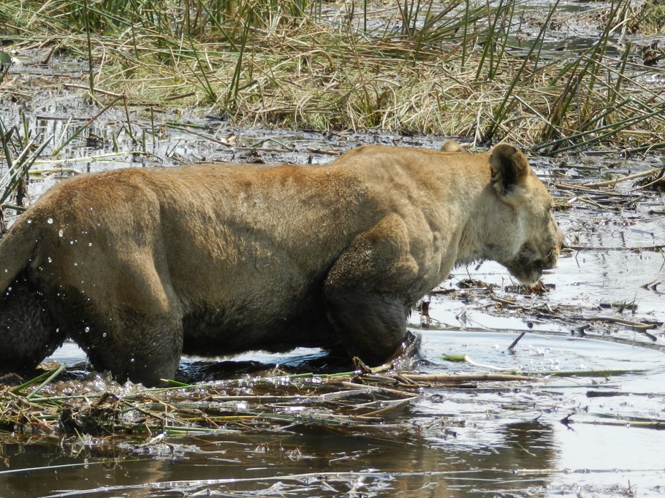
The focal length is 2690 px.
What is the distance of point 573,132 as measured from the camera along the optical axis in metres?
21.9

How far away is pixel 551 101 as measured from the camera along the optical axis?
73.8 ft

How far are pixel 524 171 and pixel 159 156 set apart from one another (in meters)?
6.16

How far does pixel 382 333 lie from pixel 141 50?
11.6 metres

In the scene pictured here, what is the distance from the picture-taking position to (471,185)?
46.9 feet

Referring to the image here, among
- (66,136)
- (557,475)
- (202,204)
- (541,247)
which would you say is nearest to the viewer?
(557,475)

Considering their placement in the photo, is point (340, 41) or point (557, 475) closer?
point (557, 475)

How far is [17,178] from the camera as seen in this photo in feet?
53.8

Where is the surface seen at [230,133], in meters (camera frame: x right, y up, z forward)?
(-0.83, 0.95, 22.00)

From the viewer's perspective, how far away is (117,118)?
73.7 ft

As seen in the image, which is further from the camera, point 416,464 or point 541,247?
point 541,247

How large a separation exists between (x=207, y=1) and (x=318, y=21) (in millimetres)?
1548

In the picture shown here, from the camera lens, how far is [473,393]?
12430 millimetres

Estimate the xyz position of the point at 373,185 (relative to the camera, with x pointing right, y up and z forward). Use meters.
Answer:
(0.20, 0.32, 13.30)

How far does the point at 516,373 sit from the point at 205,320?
1.54m

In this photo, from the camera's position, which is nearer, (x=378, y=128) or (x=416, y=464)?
(x=416, y=464)

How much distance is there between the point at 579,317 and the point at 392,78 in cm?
912

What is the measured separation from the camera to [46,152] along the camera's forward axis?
66.6 ft

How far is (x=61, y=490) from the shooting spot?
930cm

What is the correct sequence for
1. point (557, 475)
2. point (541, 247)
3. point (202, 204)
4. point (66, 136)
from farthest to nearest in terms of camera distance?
point (66, 136)
point (541, 247)
point (202, 204)
point (557, 475)

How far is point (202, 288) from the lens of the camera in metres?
12.1

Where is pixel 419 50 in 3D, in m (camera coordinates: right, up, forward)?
(0.78, 1.78, 24.11)

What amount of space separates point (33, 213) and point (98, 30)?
14.9 m
